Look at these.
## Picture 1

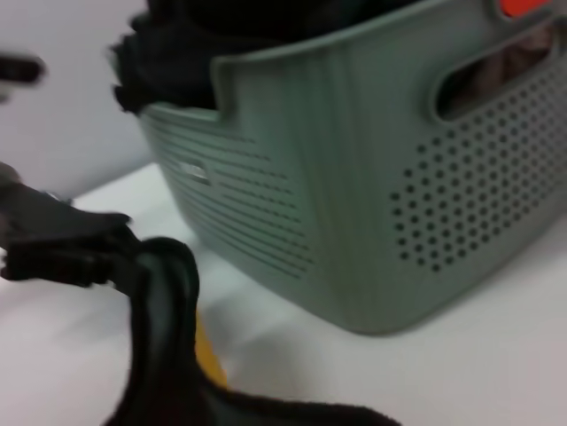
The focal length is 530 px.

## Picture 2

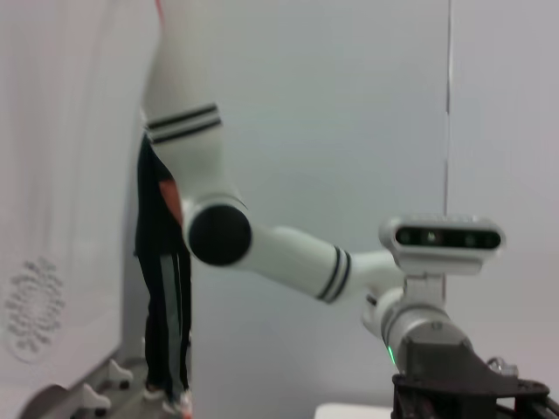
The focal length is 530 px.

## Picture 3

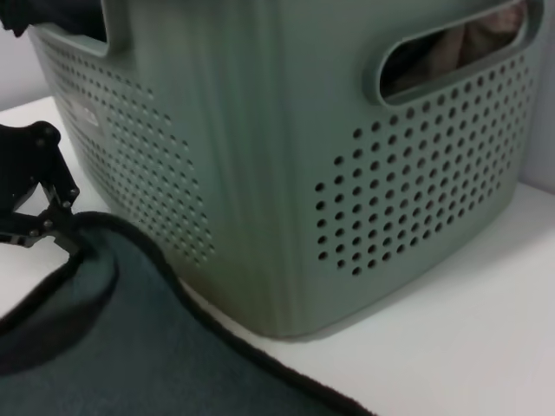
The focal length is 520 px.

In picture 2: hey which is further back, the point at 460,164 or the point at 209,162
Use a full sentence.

Depth comparison of the point at 460,164 and the point at 209,162: the farther is the point at 460,164.

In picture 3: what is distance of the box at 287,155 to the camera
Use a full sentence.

The camera is separated from the box at 287,155 by 8.8 inches.

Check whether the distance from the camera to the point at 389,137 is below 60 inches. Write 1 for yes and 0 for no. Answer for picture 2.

1

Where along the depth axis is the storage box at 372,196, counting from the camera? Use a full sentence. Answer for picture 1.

Along the camera's viewing axis, the storage box at 372,196 is 11.6 inches out.

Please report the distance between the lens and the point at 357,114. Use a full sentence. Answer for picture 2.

From the lens, the point at 357,114 is about 32.4 inches away.

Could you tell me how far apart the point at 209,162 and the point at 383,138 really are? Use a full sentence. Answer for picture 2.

A string stretched from the point at 209,162 to the point at 383,138 would measure 14.8 inches.

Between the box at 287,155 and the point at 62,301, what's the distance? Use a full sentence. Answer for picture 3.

The direct distance between the box at 287,155 and the point at 62,301 works out to 7.6 inches.

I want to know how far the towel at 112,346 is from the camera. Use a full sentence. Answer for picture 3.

The camera sees the towel at 112,346 at a depth of 11.6 inches.

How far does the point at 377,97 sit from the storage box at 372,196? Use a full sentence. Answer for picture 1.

Taking depth into account, the storage box at 372,196 and the point at 377,97 are 2.2 inches apart.

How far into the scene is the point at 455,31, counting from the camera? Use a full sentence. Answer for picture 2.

The z-distance from the camera to the point at 455,31 is 31.5 inches.

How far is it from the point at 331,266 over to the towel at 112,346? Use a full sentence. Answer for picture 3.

The distance from the point at 331,266 to the towel at 112,346 is 5.1 inches.

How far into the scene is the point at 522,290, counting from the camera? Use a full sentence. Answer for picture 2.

The camera's distance to the point at 522,290 comes out to 32.6 inches.

